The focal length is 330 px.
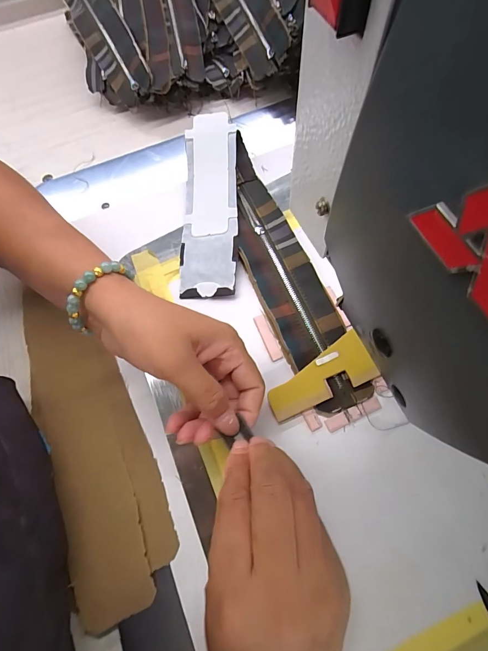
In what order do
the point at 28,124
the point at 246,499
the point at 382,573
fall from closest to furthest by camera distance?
1. the point at 246,499
2. the point at 382,573
3. the point at 28,124

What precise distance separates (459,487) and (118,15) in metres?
0.610

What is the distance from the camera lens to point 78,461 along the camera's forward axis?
0.851ft

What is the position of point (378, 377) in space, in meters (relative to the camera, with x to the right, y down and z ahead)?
(0.111, 0.043, 0.265)

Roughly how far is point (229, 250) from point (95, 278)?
134mm

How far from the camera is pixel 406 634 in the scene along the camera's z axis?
20.9cm

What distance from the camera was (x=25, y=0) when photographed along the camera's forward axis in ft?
1.711

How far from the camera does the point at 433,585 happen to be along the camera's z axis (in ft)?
0.708

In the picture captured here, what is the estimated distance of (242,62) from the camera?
1.304 ft

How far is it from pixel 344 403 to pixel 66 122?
1.558 ft

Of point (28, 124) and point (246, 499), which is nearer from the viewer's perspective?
point (246, 499)

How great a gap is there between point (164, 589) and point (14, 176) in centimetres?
33.8

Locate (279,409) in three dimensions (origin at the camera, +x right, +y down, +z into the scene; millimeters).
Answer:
(29, 67, 263)

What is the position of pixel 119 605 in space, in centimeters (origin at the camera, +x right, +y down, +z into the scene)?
(-8.3, 18.7, 22.5)

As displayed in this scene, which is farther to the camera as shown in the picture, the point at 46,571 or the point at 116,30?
the point at 116,30

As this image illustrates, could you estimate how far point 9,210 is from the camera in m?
0.249

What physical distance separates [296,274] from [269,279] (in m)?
0.025

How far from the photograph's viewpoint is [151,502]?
247mm

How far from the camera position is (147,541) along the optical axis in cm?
23.7

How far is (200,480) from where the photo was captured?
0.831 feet

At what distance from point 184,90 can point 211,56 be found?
6.7 cm

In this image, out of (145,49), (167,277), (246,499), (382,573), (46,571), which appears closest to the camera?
(246,499)

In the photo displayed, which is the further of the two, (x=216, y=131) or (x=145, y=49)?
(x=145, y=49)
